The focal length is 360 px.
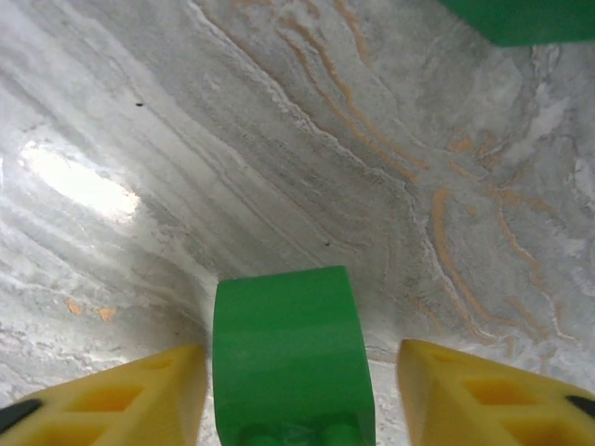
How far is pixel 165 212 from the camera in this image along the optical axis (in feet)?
0.27

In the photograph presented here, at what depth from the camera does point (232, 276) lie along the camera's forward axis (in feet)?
0.29

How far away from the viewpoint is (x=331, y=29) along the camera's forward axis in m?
0.07

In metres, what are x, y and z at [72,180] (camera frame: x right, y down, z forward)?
(-0.048, -0.009, 0.077)

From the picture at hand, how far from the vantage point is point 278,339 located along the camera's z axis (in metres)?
0.08

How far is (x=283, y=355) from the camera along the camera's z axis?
76mm

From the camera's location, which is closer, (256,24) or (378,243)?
(256,24)

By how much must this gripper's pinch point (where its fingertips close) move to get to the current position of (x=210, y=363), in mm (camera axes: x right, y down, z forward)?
(-26, 3, 7)

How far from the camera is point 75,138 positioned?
7.3 cm

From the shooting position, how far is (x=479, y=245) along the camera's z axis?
0.09 m

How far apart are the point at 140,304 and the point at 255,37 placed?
6.7 centimetres

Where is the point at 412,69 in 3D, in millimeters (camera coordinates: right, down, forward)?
(23, -31, 73)

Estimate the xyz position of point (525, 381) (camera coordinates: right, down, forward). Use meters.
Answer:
(0.043, 0.030, 0.068)

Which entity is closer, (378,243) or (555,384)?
(555,384)

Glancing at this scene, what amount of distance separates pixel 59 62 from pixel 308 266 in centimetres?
6.6

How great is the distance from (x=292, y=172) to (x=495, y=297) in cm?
6.5

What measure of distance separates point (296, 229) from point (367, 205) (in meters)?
0.02

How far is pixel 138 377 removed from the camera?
2.85 inches

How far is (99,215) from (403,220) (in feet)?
0.23

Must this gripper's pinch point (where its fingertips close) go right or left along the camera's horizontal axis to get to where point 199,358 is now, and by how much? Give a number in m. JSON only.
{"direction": "left", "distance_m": 0.025}

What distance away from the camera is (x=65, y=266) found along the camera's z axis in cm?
8.5

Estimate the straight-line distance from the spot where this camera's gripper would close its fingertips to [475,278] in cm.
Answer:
5.0

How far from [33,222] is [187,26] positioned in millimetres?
54
